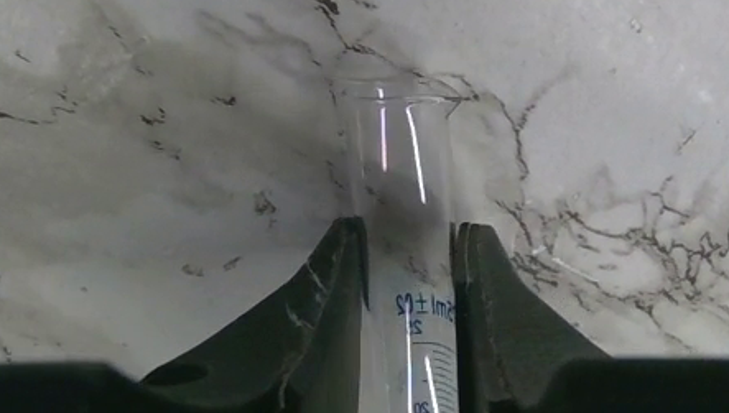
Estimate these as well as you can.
Judging by eye, the spot at pixel [143, 170] is 14.4 centimeters from the camera.
From the viewpoint of this photo, the spot at pixel [236, 206] is 15.0 centimeters away.
Looking through the camera, the spot at pixel [246, 0] is about 13.3 centimeters away.
The depth of the spot at pixel [273, 208] is 15.1 centimeters.
As the crow flies, the spot at pixel [389, 405] to the spot at pixel [246, 0] is 9.8 centimeters.
The spot at pixel [621, 283] is at a depth of 17.2 centimeters.
The camera is separated from the spot at pixel [364, 209] by 15.3 centimeters.
